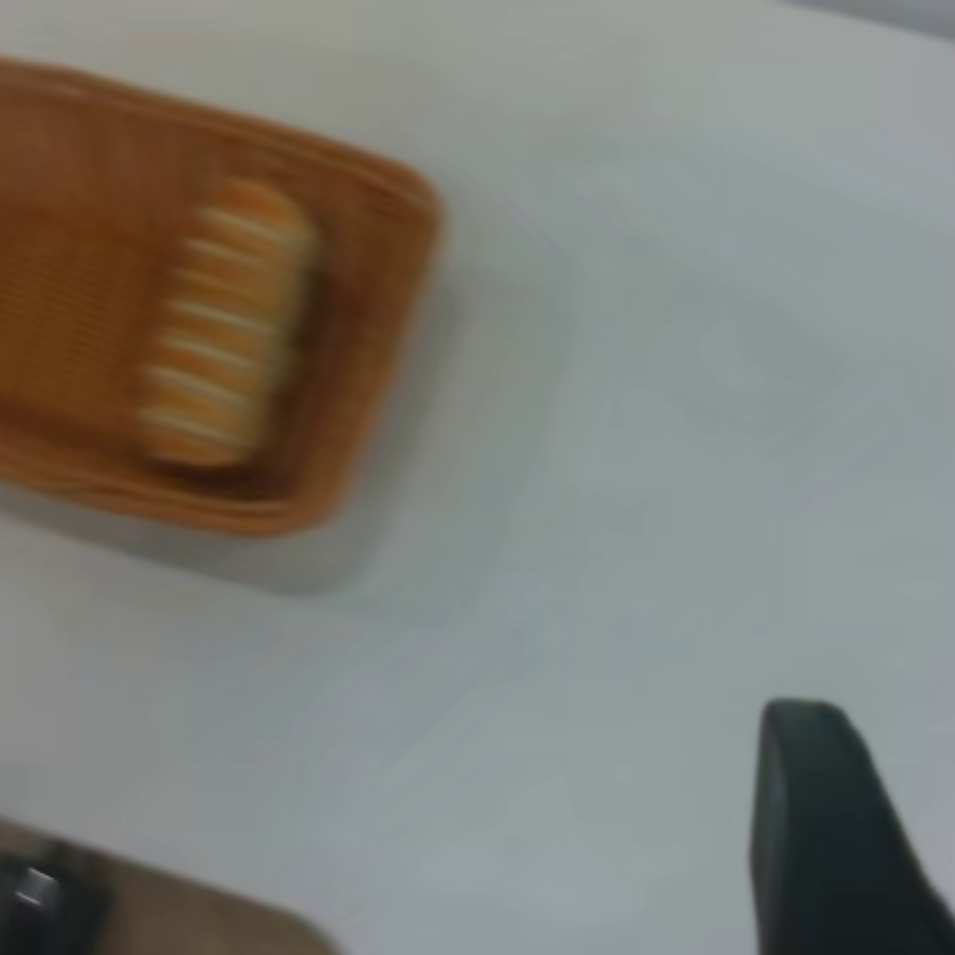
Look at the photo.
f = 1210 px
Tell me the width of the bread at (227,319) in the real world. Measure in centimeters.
7.1 cm

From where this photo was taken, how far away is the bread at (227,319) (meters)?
0.582 m

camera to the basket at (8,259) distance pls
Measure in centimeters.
66.5 cm

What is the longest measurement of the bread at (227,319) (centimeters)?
14.3 cm

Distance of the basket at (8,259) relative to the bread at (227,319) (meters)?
0.165 m

